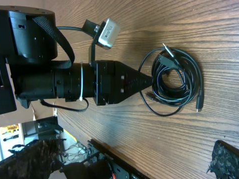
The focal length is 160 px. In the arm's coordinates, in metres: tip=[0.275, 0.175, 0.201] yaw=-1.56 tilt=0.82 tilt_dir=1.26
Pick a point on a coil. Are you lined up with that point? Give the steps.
Coil: pixel (164, 81)
Where the gripper would land if it went straight down: (235, 93)
Offset right in the image ~ -0.132 m
Offset up in the image ~ 0.002 m
Image right, in the arm's axes = (cos(yaw), sin(yaw)) = (cos(-1.56), sin(-1.56)) = (0.011, -1.000)
Image up, in the arm's axes = (-sin(yaw), cos(yaw)) = (1.000, 0.011)
Move = offset right * image right + offset up * image up = -0.132 * (0.011, -1.000) + 0.002 * (1.000, 0.011) = (0.001, 0.132) m
New position = tip + move = (0.275, 0.175) + (0.001, 0.132) = (0.276, 0.307) m
Distance to move = sqrt(0.001**2 + 0.132**2) = 0.132 m
Lined up (within 0.02 m)? 0.132 >= 0.02, so no
